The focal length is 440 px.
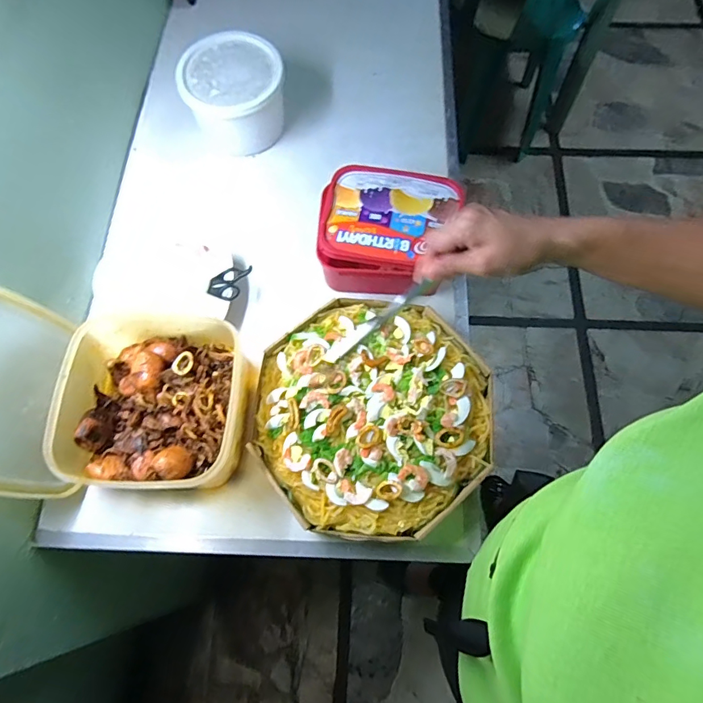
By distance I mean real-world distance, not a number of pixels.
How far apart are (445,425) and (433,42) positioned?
773mm

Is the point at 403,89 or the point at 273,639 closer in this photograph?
the point at 403,89

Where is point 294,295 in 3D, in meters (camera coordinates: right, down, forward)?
(-0.114, -0.108, 0.887)

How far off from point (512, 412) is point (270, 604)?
2.836 ft

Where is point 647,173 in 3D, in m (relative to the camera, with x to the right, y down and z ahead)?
(1.068, -0.635, 1.664)

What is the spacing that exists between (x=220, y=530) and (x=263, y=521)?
55 millimetres

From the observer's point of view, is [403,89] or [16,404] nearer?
[16,404]

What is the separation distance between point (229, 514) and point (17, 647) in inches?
11.26

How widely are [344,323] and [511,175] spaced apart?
4.497 ft

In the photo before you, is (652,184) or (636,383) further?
(652,184)

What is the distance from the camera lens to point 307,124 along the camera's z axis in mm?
808

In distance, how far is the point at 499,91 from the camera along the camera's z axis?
174.4cm

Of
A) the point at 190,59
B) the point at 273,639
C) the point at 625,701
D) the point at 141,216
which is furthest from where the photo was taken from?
the point at 273,639

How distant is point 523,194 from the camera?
1607mm

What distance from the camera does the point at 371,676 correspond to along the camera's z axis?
1073 mm

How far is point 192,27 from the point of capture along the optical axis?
3.041 feet

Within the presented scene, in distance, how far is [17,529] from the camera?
0.524 metres

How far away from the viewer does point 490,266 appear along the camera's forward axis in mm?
401

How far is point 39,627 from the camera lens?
542mm

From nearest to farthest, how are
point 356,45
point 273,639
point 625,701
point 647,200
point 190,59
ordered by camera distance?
point 625,701
point 190,59
point 356,45
point 273,639
point 647,200

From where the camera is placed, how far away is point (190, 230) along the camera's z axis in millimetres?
826

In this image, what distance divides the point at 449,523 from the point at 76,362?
20.41 inches

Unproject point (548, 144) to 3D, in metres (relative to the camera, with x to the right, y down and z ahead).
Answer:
(0.744, -0.774, 1.744)
